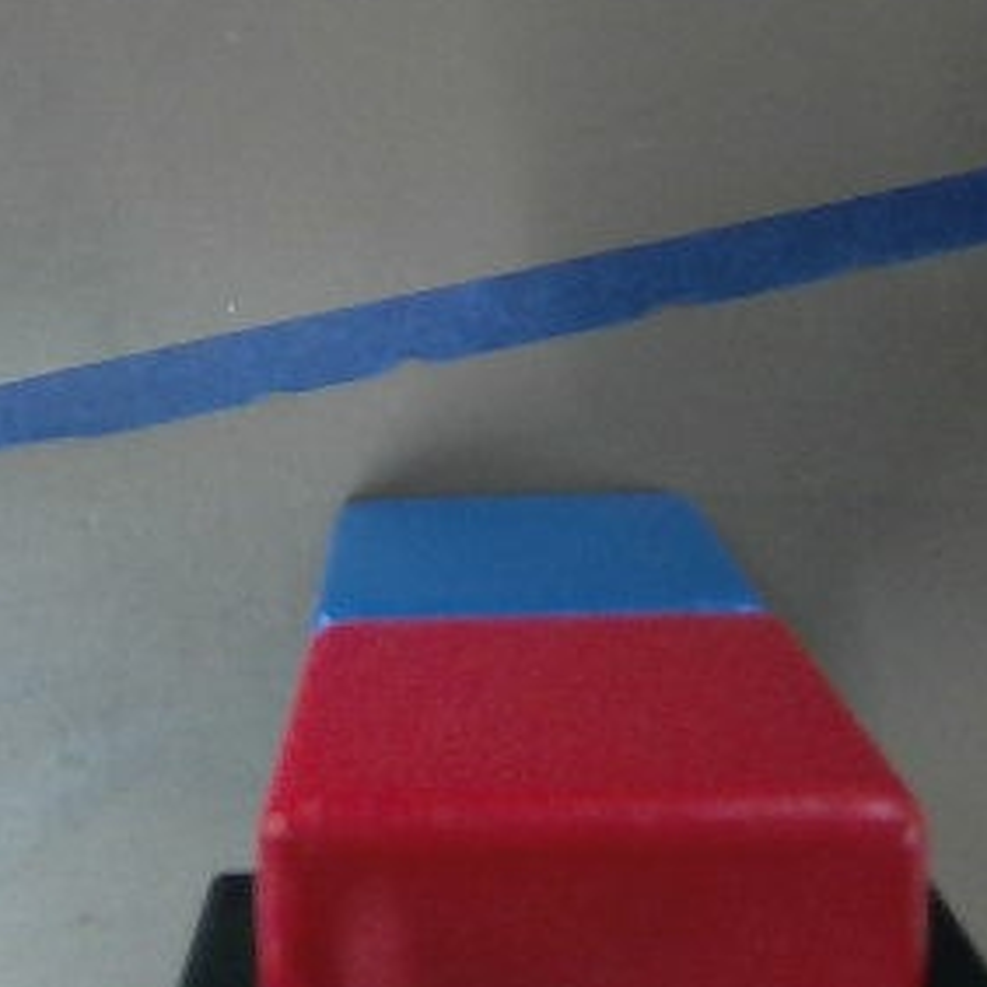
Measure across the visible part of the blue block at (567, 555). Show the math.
Actual size ≈ 4.7 cm
Edge pixels: (328, 566), (726, 549)
Size in the image = √((726 - 328)² + (566 - 549)²) = 398 px
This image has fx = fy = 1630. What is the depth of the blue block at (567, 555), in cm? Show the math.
Depth = focal length · actual size / size in the image = 1630 · 4.7 / 398 = 19.2 cm
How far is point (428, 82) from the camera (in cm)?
21.3
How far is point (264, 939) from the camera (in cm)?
12.5
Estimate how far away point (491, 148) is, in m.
0.214
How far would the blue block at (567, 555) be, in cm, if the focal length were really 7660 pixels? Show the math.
Depth = focal length · actual size / size in the image = 7660 · 4.7 / 398 = 90.5 cm
